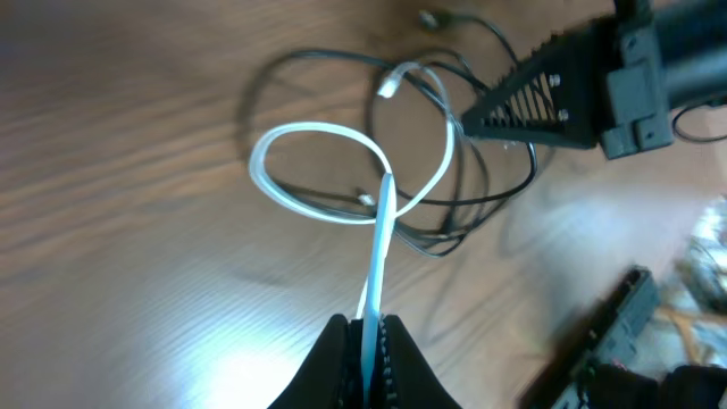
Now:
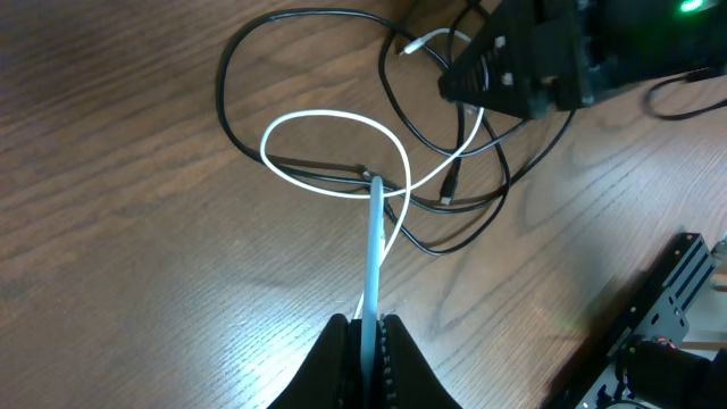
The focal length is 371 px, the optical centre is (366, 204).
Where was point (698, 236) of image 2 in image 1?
[648, 272]
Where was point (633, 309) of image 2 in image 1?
[591, 333]
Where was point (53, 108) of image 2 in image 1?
[89, 103]
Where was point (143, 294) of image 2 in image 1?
[155, 290]
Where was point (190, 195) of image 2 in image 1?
[209, 198]
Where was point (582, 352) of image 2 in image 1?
[548, 372]
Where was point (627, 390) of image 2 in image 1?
[586, 407]
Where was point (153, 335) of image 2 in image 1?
[161, 331]
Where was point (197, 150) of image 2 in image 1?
[219, 156]
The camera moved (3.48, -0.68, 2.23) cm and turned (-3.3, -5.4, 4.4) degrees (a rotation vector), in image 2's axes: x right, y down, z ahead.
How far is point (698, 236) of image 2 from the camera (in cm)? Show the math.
Match in image 1: (648, 272)
Lens distortion: small
With the camera's turn undone = (648, 272) rotated by (3.3, 5.4, -4.4) degrees = (709, 230)
Disparity in x = 709 - 698 = 11 px
Pixels from centre = 709 - 366 = 343 px
Depth = (focal length × move right - pixels from centre × move ahead) / disparity = (371 × 3.48 - 343 × 2.23) / 11 = (1291.08 - 764.89) / 11 = 526.19 / 11 = 47.8 cm
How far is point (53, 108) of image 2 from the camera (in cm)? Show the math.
Match in image 1: (89, 103)
Lens distortion: small
With the camera's turn undone = (89, 103) rotated by (3.3, 5.4, -4.4) degrees = (129, 106)
Disparity in x = 129 - 53 = 76 px
Pixels from centre = 129 - 366 = -237 px
Depth = (focal length × move right - pixels from centre × move ahead) / disparity = (371 × 3.48 - (-237) × 2.23) / 76 = (1291.08 - (-528.51)) / 76 = 1819.59 / 76 = 23.9 cm
